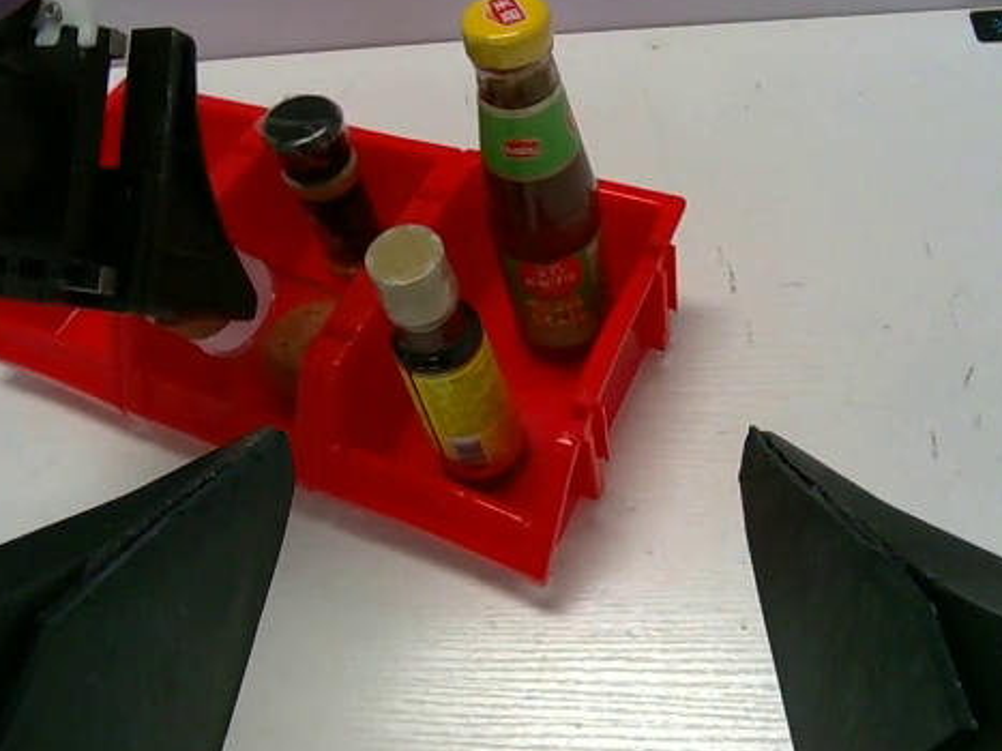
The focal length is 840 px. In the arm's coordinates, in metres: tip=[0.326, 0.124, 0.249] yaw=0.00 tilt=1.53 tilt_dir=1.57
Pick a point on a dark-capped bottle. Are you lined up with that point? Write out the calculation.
Dark-capped bottle: pixel (307, 153)
Spot straight below the gripper: (628, 747)
Gap right in the image ≈ -0.133 m
Gap up in the image ≈ 0.251 m
Image right, in the arm's axes = (cos(yaw), sin(yaw)) = (cos(0.00), sin(0.00)) = (1.000, 0.000)
Image up, in the arm's axes = (-sin(yaw), cos(yaw)) = (0.000, 1.000)
Move = gap right × image right + gap up × image up = -0.133 × (1.000, 0.000) + 0.251 × (0.000, 1.000) = (-0.133, 0.251) m
Target = tip + move = (0.326, 0.124) + (-0.133, 0.251) = (0.193, 0.375) m
Length of the move = √((-0.133)² + 0.251²) = 0.284 m
Lined up (within 0.02 m)? 0.284 ≥ 0.02, so no
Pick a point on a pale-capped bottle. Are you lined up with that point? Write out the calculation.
Pale-capped bottle: pixel (432, 357)
Spot straight below the gripper: (628, 747)
Gap right in the image ≈ -0.059 m
Gap up in the image ≈ 0.119 m
Image right, in the arm's axes = (cos(yaw), sin(yaw)) = (cos(0.00), sin(0.00)) = (1.000, 0.000)
Image up, in the arm's axes = (-sin(yaw), cos(yaw)) = (0.000, 1.000)
Move = gap right × image right + gap up × image up = -0.059 × (1.000, 0.000) + 0.119 × (0.000, 1.000) = (-0.059, 0.119) m
Target = tip + move = (0.326, 0.124) + (-0.059, 0.119) = (0.267, 0.243) m
Length of the move = √((-0.059)² + 0.119²) = 0.133 m
Lined up (within 0.02 m)? 0.133 ≥ 0.02, so no
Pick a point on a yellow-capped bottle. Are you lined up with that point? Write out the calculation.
Yellow-capped bottle: pixel (528, 174)
Spot straight below the gripper: (628, 747)
Gap right in the image ≈ -0.018 m
Gap up in the image ≈ 0.186 m
Image right, in the arm's axes = (cos(yaw), sin(yaw)) = (cos(0.00), sin(0.00)) = (1.000, 0.000)
Image up, in the arm's axes = (-sin(yaw), cos(yaw)) = (0.000, 1.000)
Move = gap right × image right + gap up × image up = -0.018 × (1.000, 0.000) + 0.186 × (0.000, 1.000) = (-0.018, 0.186) m
Target = tip + move = (0.326, 0.124) + (-0.018, 0.186) = (0.308, 0.310) m
Length of the move = √((-0.018)² + 0.186²) = 0.187 m
Lined up (within 0.02 m)? 0.187 ≥ 0.02, so no
